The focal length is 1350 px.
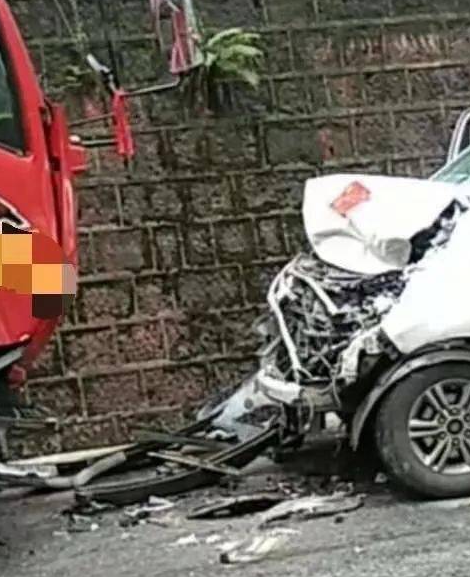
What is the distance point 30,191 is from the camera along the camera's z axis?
532cm

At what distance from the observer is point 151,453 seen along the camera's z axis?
6.82 meters

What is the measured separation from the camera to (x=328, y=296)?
6.09 m

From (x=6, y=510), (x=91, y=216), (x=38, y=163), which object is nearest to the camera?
(x=38, y=163)

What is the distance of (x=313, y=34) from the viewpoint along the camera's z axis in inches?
330

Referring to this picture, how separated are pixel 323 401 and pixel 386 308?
0.50 meters

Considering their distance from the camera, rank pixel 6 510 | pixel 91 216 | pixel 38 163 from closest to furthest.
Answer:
pixel 38 163 < pixel 6 510 < pixel 91 216

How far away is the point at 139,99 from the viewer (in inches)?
315

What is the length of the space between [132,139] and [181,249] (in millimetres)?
718

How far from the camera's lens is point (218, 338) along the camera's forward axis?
26.6 ft

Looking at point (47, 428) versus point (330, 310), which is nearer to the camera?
point (330, 310)

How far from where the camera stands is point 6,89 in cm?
535

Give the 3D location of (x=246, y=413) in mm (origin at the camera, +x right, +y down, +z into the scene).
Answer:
(59, 636, 6909)

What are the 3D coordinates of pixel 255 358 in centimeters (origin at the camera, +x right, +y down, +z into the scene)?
(12, 42, 816)

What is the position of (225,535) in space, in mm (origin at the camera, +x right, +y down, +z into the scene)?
(-39, 1022, 5640)

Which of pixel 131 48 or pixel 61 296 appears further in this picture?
pixel 131 48

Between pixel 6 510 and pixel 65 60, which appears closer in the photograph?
pixel 6 510

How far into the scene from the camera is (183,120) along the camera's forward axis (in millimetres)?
8120

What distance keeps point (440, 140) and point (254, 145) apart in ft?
4.12

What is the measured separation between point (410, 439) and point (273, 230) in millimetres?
2586

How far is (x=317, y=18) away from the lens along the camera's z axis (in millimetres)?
8400

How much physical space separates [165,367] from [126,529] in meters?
2.16

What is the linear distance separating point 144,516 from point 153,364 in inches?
77.1
